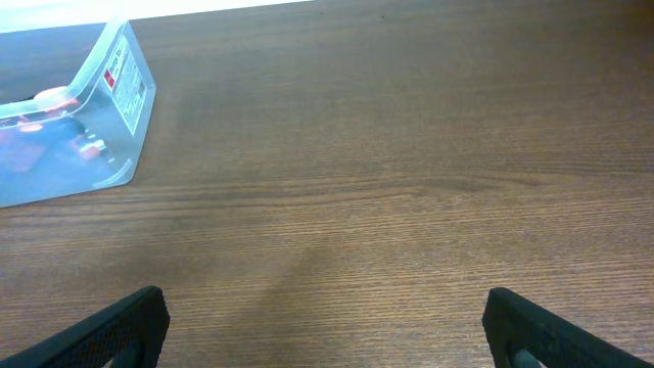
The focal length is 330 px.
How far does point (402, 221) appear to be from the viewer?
0.828 feet

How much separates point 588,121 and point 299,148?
273 millimetres

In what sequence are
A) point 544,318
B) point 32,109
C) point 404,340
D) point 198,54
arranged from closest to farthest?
point 544,318 → point 404,340 → point 32,109 → point 198,54

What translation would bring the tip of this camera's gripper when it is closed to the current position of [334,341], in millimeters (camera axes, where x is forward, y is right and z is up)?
(105, 7, -61)

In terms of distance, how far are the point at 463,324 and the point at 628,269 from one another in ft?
0.393

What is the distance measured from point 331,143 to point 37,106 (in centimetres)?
22.3

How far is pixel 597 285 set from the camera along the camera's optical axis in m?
0.210

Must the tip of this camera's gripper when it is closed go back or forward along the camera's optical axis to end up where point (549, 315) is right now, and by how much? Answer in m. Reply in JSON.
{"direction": "back", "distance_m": 0.020}

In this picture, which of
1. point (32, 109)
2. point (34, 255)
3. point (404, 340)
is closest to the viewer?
point (404, 340)

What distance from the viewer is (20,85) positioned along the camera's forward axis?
15.70 inches

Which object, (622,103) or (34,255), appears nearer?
(34,255)

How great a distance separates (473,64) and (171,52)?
396 millimetres

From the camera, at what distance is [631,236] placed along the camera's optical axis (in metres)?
0.230

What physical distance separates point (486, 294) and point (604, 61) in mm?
339

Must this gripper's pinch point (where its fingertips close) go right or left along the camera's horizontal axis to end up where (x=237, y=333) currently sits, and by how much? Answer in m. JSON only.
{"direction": "left", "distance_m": 0.054}

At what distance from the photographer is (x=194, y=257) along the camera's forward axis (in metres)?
0.245

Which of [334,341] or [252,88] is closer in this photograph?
[334,341]

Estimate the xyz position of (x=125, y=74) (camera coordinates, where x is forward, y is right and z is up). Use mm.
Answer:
(300, -181, 99)

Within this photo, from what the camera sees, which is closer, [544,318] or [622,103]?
[544,318]

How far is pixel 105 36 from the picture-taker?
27.8 cm

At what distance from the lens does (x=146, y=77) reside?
1.189 ft

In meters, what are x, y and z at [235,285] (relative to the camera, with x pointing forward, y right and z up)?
(0.228, -0.061, -0.071)

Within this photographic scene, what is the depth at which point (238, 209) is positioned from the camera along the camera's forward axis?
271 mm

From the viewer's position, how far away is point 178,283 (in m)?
0.232

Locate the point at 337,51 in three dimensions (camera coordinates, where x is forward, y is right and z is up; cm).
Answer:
(42.6, 1.8, 16.9)

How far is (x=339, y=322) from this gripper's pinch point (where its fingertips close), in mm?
125

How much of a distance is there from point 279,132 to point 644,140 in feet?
1.076
